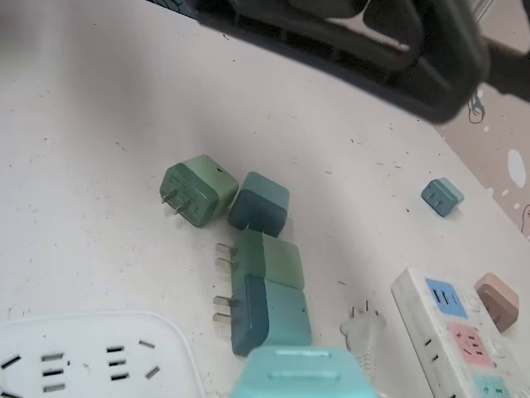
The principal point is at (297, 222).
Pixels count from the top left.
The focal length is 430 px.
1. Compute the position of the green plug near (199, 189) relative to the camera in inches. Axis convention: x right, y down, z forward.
(-2.8, -0.9, 11.9)
